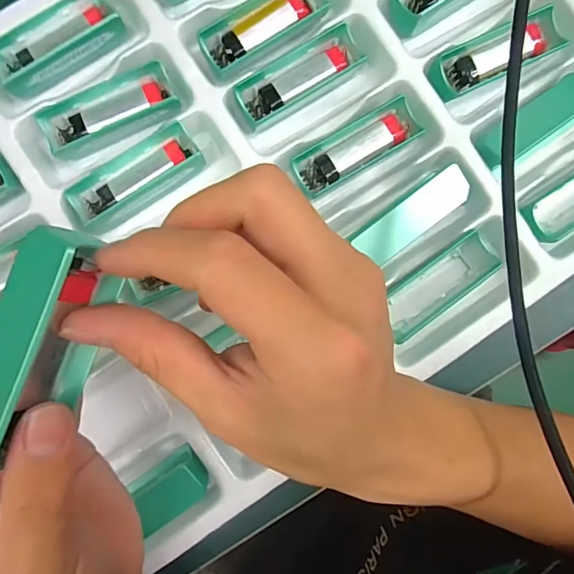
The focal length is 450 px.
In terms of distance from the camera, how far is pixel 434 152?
270 mm

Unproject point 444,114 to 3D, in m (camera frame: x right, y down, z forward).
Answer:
(0.096, -0.105, 0.270)

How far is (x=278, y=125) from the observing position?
28.7 centimetres

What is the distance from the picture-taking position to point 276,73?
0.27 m

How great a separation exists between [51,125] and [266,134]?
0.418 ft

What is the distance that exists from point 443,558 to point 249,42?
0.33 meters

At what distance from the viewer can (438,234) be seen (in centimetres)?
28.1

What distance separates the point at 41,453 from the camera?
0.480 feet

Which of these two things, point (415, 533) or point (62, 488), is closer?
point (62, 488)

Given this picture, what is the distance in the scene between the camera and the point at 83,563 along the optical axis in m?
0.16

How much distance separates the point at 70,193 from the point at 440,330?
235 millimetres

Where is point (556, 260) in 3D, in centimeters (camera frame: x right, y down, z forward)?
(16.0, -1.7, 26.6)

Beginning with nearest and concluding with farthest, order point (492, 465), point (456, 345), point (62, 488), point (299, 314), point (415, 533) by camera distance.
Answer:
point (299, 314), point (62, 488), point (492, 465), point (456, 345), point (415, 533)

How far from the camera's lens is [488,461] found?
0.20 metres

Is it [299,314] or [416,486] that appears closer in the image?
[299,314]

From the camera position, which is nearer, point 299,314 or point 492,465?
point 299,314

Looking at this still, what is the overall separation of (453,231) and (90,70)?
0.808ft

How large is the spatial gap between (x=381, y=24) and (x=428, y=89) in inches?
1.89

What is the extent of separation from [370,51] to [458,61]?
55 millimetres

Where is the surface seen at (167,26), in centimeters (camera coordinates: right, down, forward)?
(-7.1, -15.7, 26.9)

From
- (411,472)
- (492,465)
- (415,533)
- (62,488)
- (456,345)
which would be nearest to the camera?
(62,488)

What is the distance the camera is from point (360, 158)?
27.2 centimetres

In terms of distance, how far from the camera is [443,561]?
0.27m
